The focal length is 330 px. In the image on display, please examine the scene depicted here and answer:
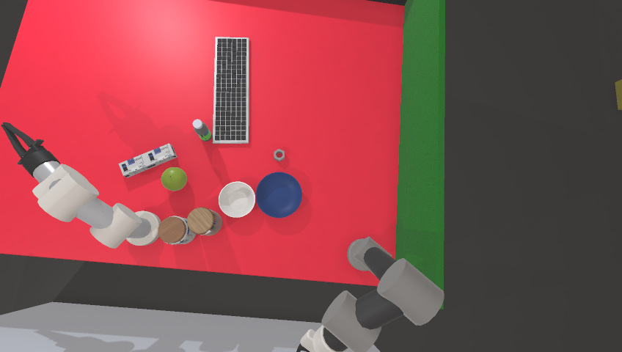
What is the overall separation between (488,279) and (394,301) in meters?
1.499

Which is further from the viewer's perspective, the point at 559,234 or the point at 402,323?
the point at 559,234

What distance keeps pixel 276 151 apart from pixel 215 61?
1.417 feet

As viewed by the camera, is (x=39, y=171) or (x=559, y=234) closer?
(x=39, y=171)

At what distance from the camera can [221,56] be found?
4.131 feet

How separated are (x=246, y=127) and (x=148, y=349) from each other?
0.819 metres

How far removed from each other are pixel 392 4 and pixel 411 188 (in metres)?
0.832

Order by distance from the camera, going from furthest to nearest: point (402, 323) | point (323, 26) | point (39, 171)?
point (402, 323) → point (323, 26) → point (39, 171)

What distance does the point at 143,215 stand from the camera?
3.605ft

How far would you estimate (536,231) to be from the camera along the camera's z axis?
6.176ft

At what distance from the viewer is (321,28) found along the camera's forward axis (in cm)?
134.1

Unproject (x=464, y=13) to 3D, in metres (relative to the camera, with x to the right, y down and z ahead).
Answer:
(1.010, -1.068, 2.143)

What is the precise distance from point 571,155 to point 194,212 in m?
2.209

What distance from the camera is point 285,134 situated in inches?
48.67

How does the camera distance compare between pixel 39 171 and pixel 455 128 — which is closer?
pixel 39 171

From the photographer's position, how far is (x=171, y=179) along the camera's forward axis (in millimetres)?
1091

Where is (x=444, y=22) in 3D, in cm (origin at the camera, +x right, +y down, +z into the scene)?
(41.5, -47.9, 101.7)

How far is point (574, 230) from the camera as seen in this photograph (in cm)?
190.4

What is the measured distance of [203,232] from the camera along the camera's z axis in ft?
3.288

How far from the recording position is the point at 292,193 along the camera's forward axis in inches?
46.72

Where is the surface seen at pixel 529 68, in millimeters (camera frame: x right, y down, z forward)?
(1406, -692, 2101)

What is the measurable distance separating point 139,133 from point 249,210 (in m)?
0.495

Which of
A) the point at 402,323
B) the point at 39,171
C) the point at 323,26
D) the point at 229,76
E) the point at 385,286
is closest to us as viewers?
the point at 385,286
